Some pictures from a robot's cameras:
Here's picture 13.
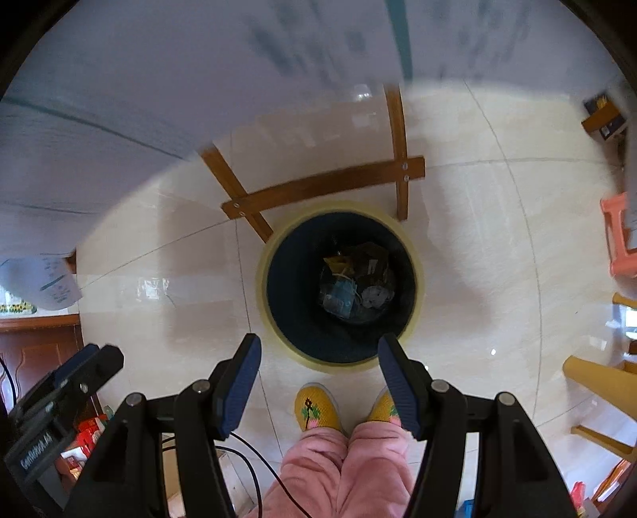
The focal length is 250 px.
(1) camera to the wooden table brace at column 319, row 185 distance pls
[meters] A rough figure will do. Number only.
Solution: 0.42
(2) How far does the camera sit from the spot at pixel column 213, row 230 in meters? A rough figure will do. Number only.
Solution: 0.67
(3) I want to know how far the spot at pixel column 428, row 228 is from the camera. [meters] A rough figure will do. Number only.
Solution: 0.51
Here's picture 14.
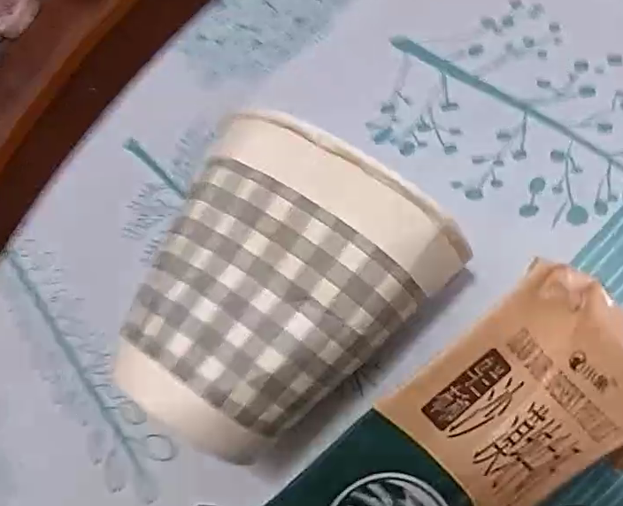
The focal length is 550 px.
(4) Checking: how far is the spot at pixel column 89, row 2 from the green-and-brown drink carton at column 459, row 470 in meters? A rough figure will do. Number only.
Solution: 1.10
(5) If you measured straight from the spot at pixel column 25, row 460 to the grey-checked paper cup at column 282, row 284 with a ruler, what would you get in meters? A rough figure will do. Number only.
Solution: 0.17
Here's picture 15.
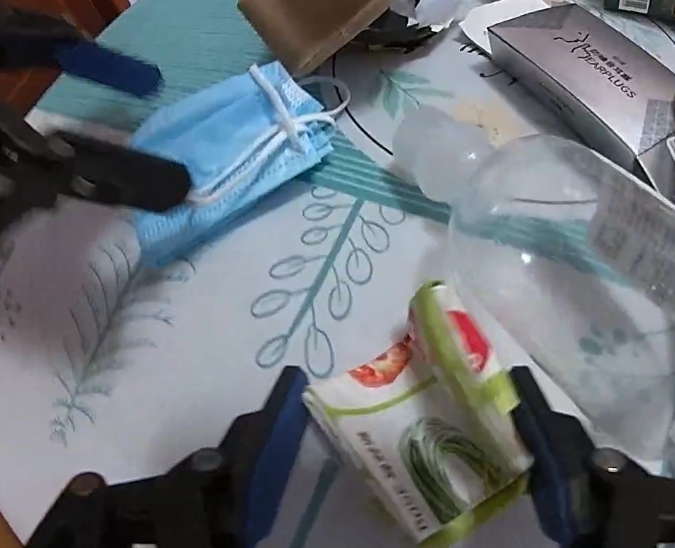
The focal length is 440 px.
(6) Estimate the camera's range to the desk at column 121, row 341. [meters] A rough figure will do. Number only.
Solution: 0.17
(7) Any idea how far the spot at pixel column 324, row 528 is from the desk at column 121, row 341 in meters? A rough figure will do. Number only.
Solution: 0.11
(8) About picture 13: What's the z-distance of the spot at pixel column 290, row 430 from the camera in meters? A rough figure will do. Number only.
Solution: 0.60
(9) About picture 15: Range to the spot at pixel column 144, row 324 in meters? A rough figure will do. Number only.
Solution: 0.17
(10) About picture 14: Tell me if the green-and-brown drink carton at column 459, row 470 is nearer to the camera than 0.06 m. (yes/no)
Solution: No
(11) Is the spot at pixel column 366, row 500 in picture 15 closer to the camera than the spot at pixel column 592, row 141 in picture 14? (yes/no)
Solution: Yes
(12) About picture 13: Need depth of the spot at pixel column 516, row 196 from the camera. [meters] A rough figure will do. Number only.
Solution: 0.45
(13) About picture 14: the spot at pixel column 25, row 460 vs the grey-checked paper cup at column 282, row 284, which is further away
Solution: spot at pixel column 25, row 460
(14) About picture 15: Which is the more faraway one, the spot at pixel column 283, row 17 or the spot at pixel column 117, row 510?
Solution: spot at pixel column 283, row 17
